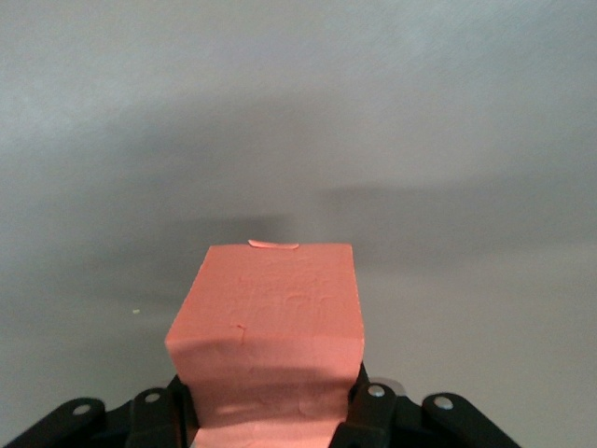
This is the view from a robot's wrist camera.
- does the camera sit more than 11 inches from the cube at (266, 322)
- no
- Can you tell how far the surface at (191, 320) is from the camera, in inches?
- 4.9 inches
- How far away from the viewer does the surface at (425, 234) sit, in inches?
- 9.5 inches
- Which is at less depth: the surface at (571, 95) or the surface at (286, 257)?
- the surface at (286, 257)
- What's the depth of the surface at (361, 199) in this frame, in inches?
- 9.2 inches
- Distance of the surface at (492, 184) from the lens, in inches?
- 8.9 inches
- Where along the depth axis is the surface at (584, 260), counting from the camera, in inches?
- 9.5 inches
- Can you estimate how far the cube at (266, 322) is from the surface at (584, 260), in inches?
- 9.3 inches
